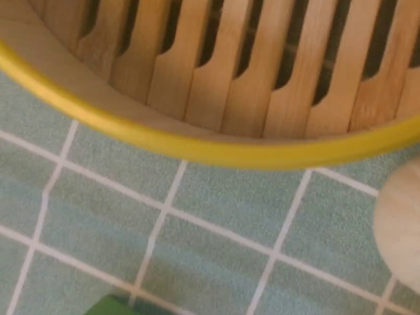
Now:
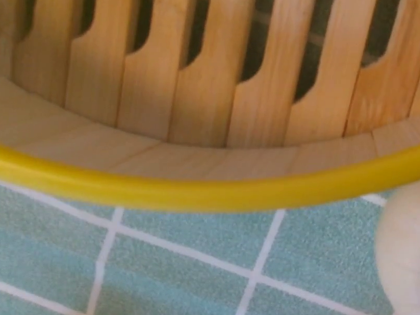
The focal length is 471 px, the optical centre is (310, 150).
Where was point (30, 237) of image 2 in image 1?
[97, 216]
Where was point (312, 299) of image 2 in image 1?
[319, 274]
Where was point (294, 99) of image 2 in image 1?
[312, 103]
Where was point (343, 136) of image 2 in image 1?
[348, 131]
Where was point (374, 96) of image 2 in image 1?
[370, 101]
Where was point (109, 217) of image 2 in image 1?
[162, 200]
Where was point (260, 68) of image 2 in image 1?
[289, 80]
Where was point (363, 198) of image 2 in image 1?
[362, 190]
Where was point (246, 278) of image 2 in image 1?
[267, 256]
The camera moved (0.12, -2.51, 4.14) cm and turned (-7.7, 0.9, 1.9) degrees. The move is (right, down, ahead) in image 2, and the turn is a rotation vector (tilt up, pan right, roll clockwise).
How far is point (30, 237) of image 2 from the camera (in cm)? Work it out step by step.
Match in image 1: (97, 216)
Lens distortion: small
Corrected for the turn = (97, 216) rotated by (7.7, -0.9, -1.9) degrees = (92, 160)
Disparity in y = 160 - 237 = -77 px
Pixels from centre = 160 - 150 = 10 px
Depth = (focal length * move down - pixels from centre * move ahead) / disparity = (471 * (-2.51) - 10 * 4.14) / (-77) = (-1182.21 - 41.4) / (-77) = -1223.61 / (-77) = 15.9 cm
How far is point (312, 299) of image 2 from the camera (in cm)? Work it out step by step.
Match in image 1: (319, 274)
Lens distortion: small
Corrected for the turn = (319, 274) rotated by (7.7, -0.9, -1.9) degrees = (314, 208)
Disparity in y = 208 - 299 = -91 px
Pixels from centre = 208 - 150 = 58 px
Depth = (focal length * move down - pixels from centre * move ahead) / disparity = (471 * (-2.51) - 58 * 4.14) / (-91) = (-1182.21 - 240.12) / (-91) = -1422.33 / (-91) = 15.6 cm
